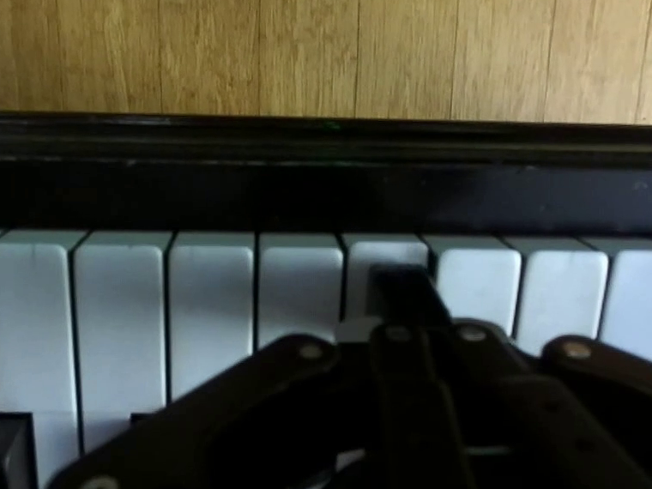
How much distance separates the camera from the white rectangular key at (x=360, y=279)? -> The white rectangular key at (x=360, y=279) has a depth from the camera of 16.8 cm.
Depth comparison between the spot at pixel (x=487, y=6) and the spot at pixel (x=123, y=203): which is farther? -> Between the spot at pixel (x=123, y=203) and the spot at pixel (x=487, y=6), the one that lies farther from the camera is the spot at pixel (x=487, y=6).
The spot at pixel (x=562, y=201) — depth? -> Looking through the camera, the spot at pixel (x=562, y=201) is about 18.9 cm away.
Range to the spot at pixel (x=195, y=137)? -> From the viewpoint of this photo, the spot at pixel (x=195, y=137) is 18.8 cm away.
